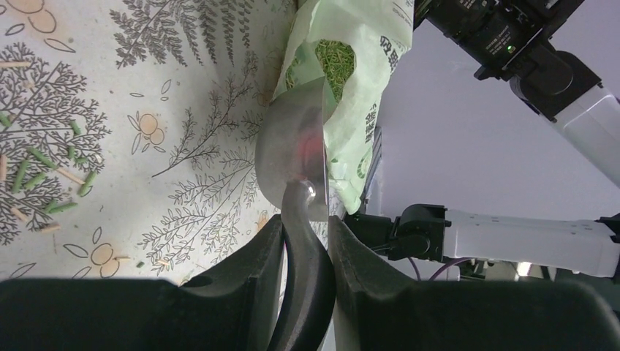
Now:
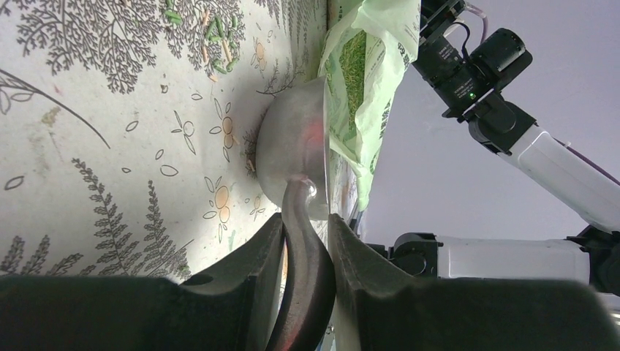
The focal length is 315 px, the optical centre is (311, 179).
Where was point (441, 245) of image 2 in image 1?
[448, 225]
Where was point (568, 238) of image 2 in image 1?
[601, 220]
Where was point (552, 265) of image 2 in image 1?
[575, 249]
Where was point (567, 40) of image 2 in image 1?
out of view
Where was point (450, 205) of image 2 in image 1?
[478, 151]
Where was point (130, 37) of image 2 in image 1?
out of view
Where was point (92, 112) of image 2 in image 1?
out of view
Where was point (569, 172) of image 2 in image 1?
[618, 146]
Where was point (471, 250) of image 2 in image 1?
[482, 228]
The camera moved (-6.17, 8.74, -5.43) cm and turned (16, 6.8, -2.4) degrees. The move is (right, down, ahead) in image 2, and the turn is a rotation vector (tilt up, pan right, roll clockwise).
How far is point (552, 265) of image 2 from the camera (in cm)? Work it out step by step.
Same point in image 1: (575, 249)
Lens distortion: small
With the camera's turn undone = (575, 249) rotated by (-16, -6.8, 2.4) degrees = (536, 350)
Disparity in y = 350 - 265 = 85 px
Pixels from centre = 350 - 179 = 171 px
Depth = (focal length × move down - pixels from centre × move ahead) / disparity = (315 × 8.74 - 171 × (-5.43)) / 85 = (2753.1 - (-928.53)) / 85 = 3681.63 / 85 = 43.3 cm
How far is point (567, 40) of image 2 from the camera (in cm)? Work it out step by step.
Same point in image 1: out of view, so can't triangulate
Depth by eye ≈ 62.8 cm
